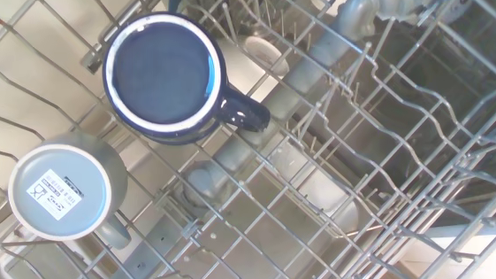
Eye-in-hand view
The true width of the grey-blue mug near (69, 193) is 9.5 cm.
In camera coordinates, the dark navy mug near (167, 73) has a depth of 41.6 cm.
